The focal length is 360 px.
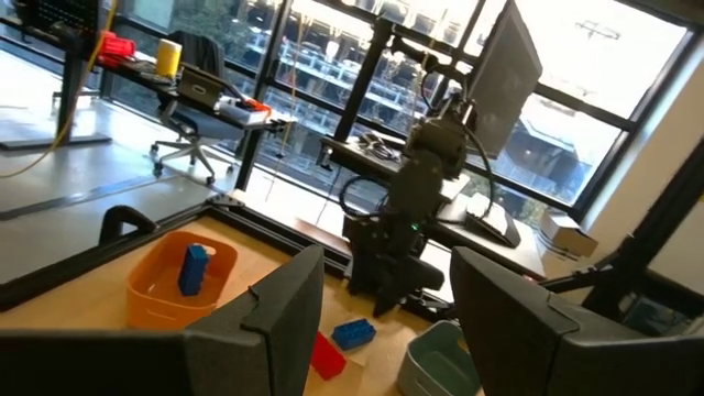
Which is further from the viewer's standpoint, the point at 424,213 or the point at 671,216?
the point at 671,216

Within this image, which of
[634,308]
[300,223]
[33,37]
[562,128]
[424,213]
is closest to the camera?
[424,213]

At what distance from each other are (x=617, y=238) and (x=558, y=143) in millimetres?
953

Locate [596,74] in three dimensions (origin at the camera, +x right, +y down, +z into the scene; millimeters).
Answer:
(2062, -1087, 3007)

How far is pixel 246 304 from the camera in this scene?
6.8 cm

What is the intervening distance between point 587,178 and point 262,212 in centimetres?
341.5

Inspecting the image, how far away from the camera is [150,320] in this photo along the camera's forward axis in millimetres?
404

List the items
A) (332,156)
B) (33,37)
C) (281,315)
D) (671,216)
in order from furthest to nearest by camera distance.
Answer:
(33,37) > (332,156) > (671,216) > (281,315)

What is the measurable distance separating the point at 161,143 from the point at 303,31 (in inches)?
66.04

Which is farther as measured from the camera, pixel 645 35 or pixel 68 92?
pixel 645 35

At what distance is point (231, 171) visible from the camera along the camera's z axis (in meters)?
3.368

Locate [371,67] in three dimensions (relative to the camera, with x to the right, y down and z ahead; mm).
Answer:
(51, -430, 1142)

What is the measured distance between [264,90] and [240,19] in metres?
0.704

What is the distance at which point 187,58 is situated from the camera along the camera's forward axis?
2893 millimetres

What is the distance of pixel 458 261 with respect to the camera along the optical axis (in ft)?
0.322

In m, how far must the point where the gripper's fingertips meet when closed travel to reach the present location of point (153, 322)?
0.400

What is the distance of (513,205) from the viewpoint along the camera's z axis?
3440mm

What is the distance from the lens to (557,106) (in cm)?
317.8

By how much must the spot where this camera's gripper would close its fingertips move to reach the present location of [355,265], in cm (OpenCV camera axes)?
(-0.9, 8.0, 44.0)

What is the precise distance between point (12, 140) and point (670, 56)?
196.32 inches

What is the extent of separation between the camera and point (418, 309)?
0.678 m

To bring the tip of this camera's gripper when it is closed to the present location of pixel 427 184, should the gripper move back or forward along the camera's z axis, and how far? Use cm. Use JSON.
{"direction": "forward", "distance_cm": 32.4}

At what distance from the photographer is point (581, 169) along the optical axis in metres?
3.254

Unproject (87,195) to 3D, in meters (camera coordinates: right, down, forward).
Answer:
(-1.675, -0.039, 2.201)

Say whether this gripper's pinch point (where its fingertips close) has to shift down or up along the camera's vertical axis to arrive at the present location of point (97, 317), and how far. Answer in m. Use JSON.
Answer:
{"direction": "down", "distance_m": 0.116}

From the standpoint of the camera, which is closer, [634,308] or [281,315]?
[281,315]

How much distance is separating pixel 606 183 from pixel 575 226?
0.453 meters
